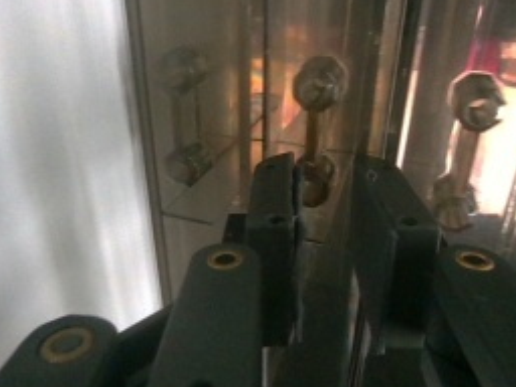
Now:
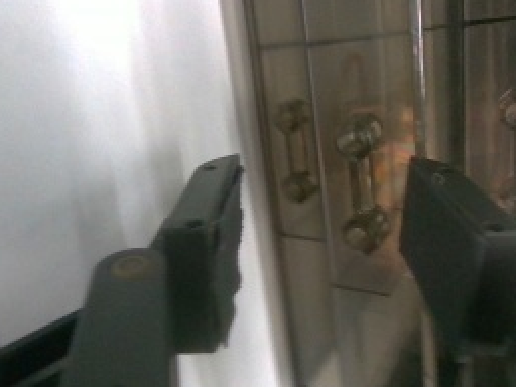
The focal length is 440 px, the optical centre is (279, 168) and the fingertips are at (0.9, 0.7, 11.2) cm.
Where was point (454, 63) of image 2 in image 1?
[406, 28]
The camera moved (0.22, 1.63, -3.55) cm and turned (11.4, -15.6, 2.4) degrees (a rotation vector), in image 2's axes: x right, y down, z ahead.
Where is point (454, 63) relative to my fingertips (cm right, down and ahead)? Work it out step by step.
In image 1: (406, 28)
Lens distortion: small
With the camera's turn undone = (406, 28) rotated by (-11.4, 15.6, -2.4) degrees = (536, 101)
Shift in x = 536 − 454 = 82 px
Pixels from centre = 536 − 279 = 257 px
Depth = (focal length × move right − pixels from centre × move ahead) ÷ shift = (440 × 0.22 − 257 × (-3.55)) ÷ 82 = (96.8 − (-912.35)) ÷ 82 = 1009.15 ÷ 82 = 12.3 cm
Right of the camera = (x − centre x) × depth ÷ focal length = (454 − 279) × 12.3 ÷ 440 = 4.9 cm
Down from the camera = (y − centre y) × depth ÷ focal length = (63 − 168) × 12.3 ÷ 440 = -2.9 cm
From the fingertips = (right, down, depth) − fingertips = (4.9, -2.9, 12.3) − (0.9, 0.7, 11.2) = (4.0, -3.6, 1.1) cm
Between the fingers? no
